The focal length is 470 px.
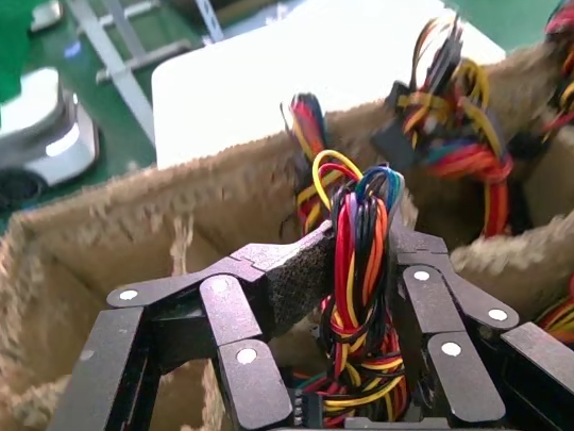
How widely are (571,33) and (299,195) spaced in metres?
0.156

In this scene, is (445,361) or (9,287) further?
(9,287)

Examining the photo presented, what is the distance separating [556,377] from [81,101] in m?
2.596

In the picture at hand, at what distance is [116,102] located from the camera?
2260 millimetres

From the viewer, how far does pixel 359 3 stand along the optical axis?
91.3 cm

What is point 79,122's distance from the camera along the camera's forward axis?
6.141ft

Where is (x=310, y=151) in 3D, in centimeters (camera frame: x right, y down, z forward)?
(1.2, -3.0, 22.1)

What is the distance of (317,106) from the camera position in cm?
22.3

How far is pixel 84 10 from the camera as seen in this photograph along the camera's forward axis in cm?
128.6

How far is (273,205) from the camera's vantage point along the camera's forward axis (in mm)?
270

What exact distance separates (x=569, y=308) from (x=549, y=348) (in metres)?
0.141

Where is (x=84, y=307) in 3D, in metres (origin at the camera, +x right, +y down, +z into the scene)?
(-0.115, 0.052, 0.279)

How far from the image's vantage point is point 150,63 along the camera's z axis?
241.2 centimetres

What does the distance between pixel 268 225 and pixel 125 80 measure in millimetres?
1333

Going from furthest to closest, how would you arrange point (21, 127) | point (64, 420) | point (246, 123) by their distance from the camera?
point (21, 127) → point (246, 123) → point (64, 420)

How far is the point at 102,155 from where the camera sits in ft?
6.530

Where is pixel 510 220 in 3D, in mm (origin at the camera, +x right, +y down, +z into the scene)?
(138, 3, 272)

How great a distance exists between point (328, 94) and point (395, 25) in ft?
0.696

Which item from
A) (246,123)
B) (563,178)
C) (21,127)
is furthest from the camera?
(21,127)

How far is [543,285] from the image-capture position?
0.685ft

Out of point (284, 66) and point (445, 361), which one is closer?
point (445, 361)

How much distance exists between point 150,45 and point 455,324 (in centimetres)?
276.4
